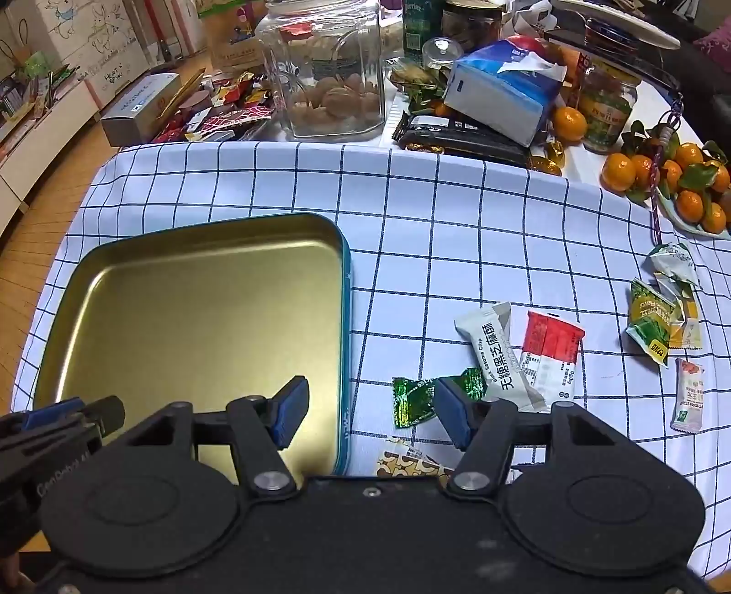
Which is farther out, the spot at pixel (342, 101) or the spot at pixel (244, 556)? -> the spot at pixel (342, 101)
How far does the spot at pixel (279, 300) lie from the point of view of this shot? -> 25.9 cm
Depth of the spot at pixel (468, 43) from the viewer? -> 35.7 cm
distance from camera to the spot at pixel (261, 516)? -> 4.7 cm
